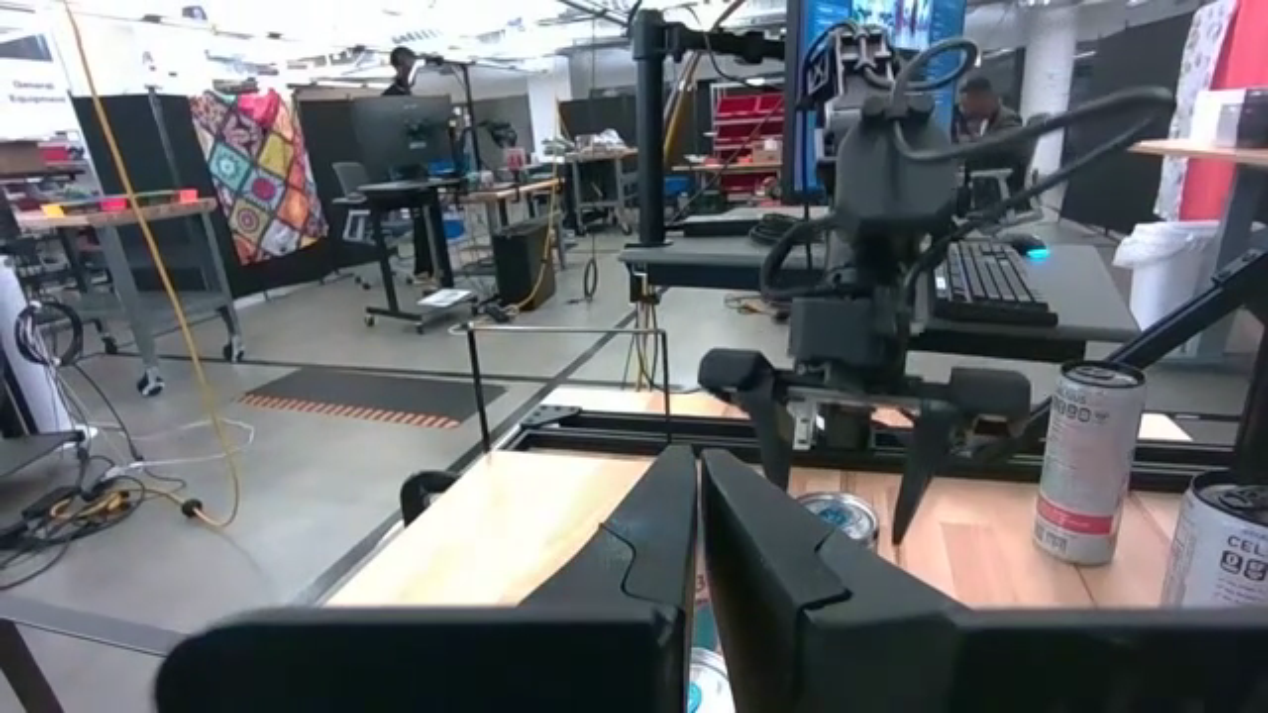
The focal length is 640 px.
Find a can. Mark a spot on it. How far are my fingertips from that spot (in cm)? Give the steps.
Where the fingertips would meet: at (699, 474), depth ≈ 11.0 cm
Can: at (1098, 399), depth ≈ 46.1 cm
Ahead = object depth - fingertip depth = 46.1 - 11.0 = 35.1 cm
Right of the fingertips ≈ 32.3 cm
Down from the fingertips ≈ 0.8 cm
Straight-line distance = √(ahead² + right² + down²) = √(35.1² + 32.3² + 0.8²) = 47.7 cm
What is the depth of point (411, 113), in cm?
405.0
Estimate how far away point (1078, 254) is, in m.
1.211
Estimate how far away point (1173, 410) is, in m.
2.667
